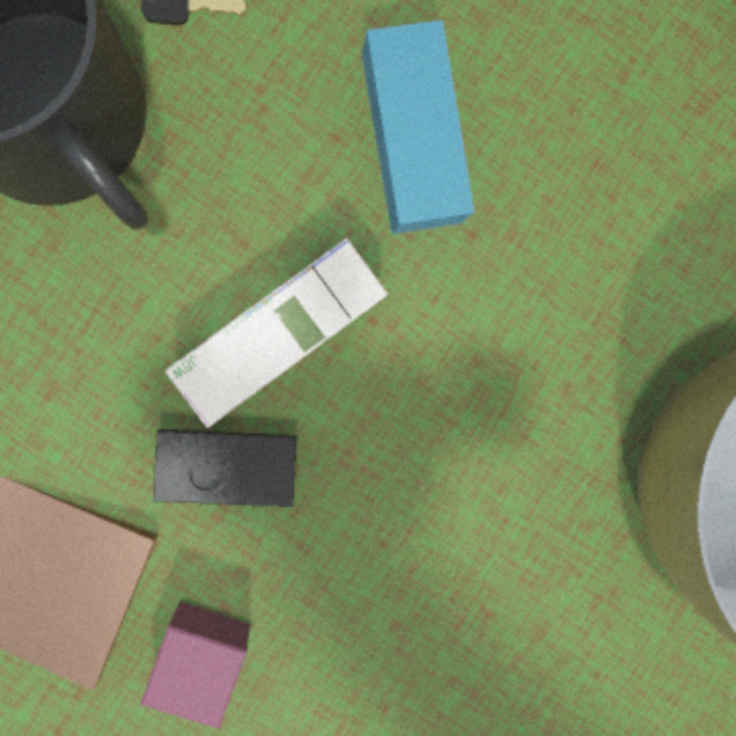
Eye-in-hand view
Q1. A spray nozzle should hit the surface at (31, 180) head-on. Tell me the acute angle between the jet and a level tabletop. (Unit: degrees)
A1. 0

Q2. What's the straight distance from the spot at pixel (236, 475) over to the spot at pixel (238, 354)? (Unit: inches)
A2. 2.3

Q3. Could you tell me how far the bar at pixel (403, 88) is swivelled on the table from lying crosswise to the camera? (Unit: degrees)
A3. 80

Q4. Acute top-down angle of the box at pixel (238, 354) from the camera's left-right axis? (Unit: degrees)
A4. 37

